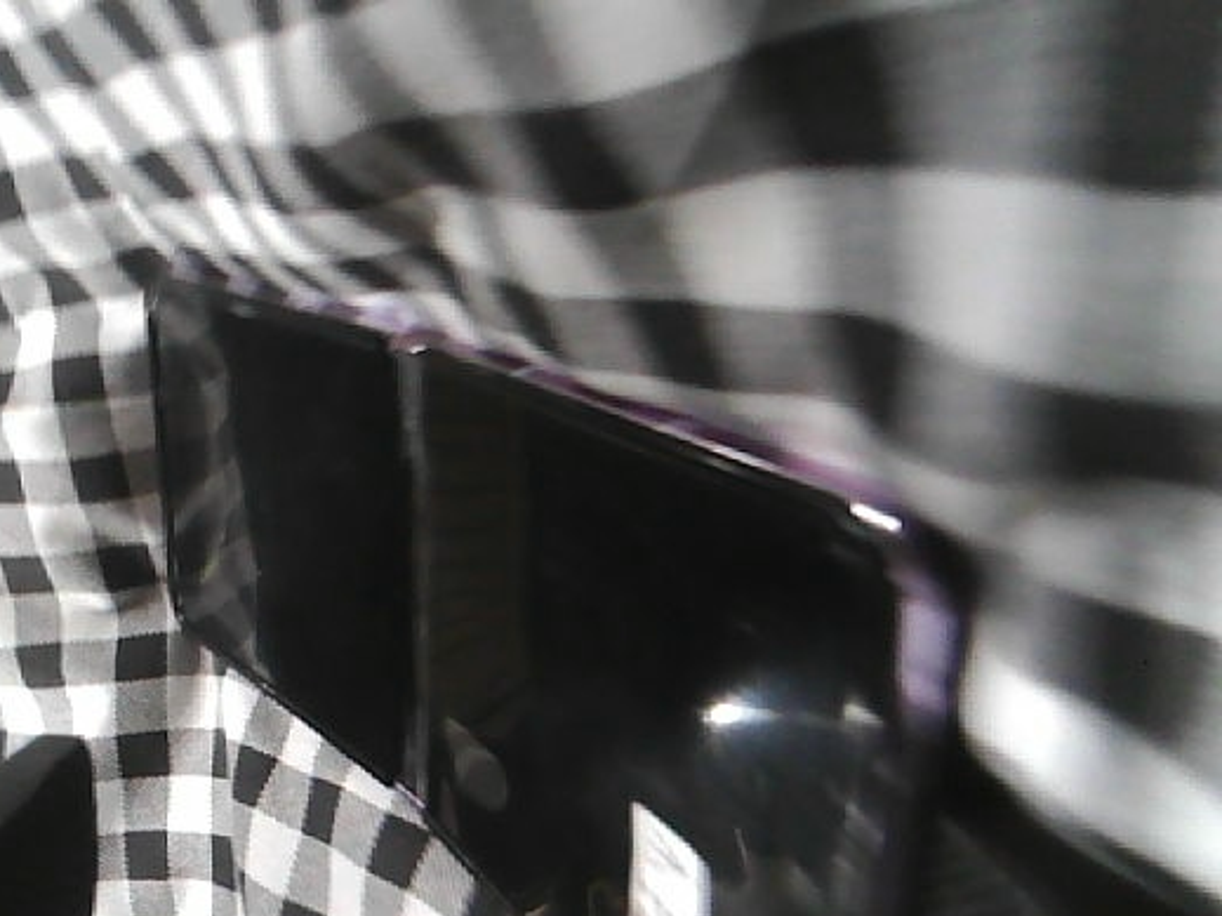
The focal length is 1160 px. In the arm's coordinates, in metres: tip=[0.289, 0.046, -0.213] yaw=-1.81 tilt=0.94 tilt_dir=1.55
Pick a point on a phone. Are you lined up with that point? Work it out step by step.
Phone: at (658, 684)
Spot straight below the gripper: (610, 745)
Offset right in the picture ~ 0.004 m
Offset up in the picture ~ 0.011 m
Picture right, in the arm's axes = (cos(yaw), sin(yaw)) = (cos(-1.81), sin(-1.81)) = (-0.237, -0.972)
Picture up, in the arm's axes = (-sin(yaw), cos(yaw)) = (0.972, -0.237)
Move = offset right * picture right + offset up * picture up = 0.004 * (-0.237, -0.972) + 0.011 * (0.972, -0.237) = (0.010, -0.006) m
New position = tip + move = (0.289, 0.046) + (0.010, -0.006) = (0.299, 0.040) m
Distance to move = sqrt(0.010**2 + (-0.006)**2) = 0.012 m
Lined up (within 0.02 m)? 0.012 < 0.02, so yes
